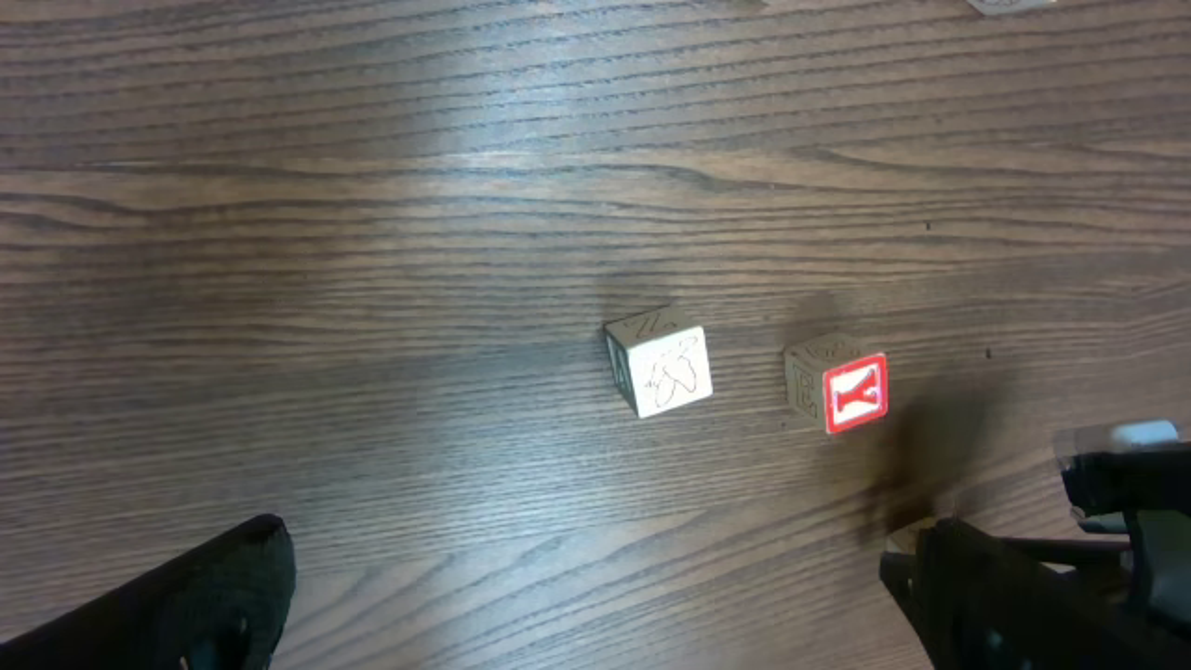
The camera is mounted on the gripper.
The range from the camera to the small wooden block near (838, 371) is 24.4 centimeters.
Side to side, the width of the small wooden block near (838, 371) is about 4.0 centimeters.
